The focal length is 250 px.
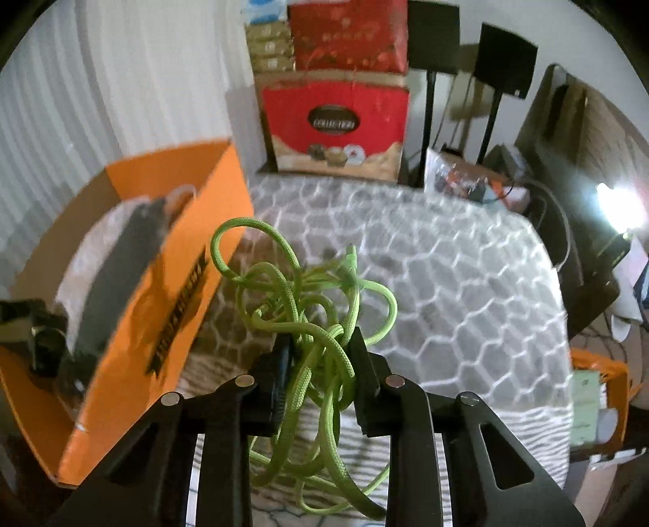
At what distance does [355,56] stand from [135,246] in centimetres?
58.9

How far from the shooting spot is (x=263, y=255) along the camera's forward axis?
0.23m

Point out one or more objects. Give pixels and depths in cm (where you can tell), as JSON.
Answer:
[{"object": "orange cardboard box", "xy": [170, 292], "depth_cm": 13.9}, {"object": "green cable", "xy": [308, 308]}, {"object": "grey patterned blanket", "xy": [446, 284], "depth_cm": 20.3}]

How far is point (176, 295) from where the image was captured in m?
0.15

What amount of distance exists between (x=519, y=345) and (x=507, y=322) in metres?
0.03

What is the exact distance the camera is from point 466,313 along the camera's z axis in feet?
0.60

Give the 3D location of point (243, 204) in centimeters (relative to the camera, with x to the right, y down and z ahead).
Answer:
(-7.6, -6.5, 24.0)

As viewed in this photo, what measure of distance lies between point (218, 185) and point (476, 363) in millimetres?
248

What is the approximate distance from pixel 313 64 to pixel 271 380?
664mm

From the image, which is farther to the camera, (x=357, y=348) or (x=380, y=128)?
(x=380, y=128)

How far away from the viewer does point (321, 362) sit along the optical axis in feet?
0.34

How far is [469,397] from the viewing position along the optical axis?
0.204 feet

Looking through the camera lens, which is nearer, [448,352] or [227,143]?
[448,352]

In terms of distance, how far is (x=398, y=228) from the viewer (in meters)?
0.24

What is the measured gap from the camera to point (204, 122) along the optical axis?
40.9 cm

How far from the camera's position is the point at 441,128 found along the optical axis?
2.634ft

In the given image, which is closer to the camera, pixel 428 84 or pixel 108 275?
pixel 108 275

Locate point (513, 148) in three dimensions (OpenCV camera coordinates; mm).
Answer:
(747, -460, 655)
